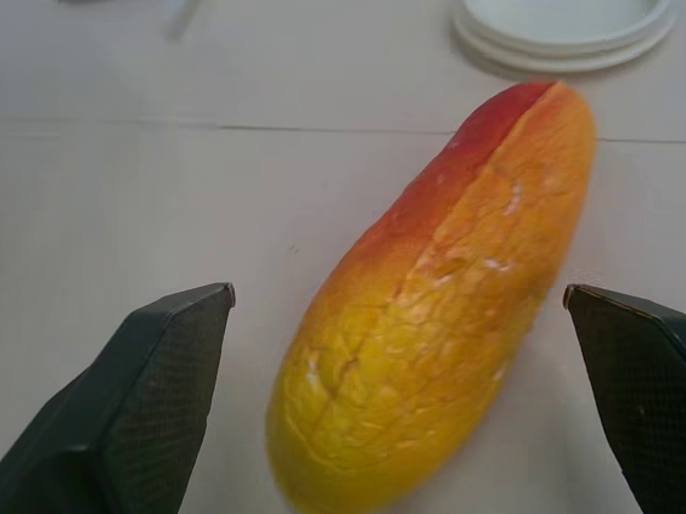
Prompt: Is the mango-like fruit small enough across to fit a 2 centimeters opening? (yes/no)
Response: no

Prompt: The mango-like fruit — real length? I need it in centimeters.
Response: 11.6

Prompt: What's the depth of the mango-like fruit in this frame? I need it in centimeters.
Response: 9.0

